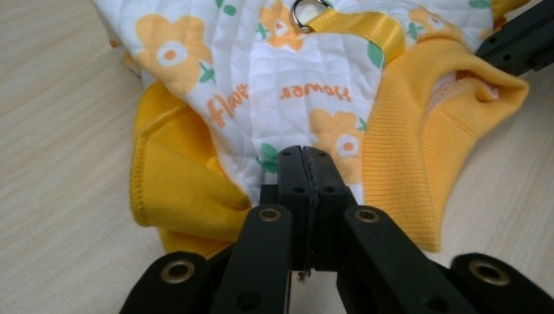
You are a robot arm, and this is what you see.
What depth would a depth sensor at the camera report for the yellow cuff located at <177, 190>?
3.3 inches.
What depth would a depth sensor at the camera report for the surface at <246, 168>?
3.9 inches.
What depth would a depth sensor at the camera report for the surface at <268, 50>?
5.0 inches.
What depth would a depth sensor at the camera report for the surface at <485, 297>?
2.0 inches.
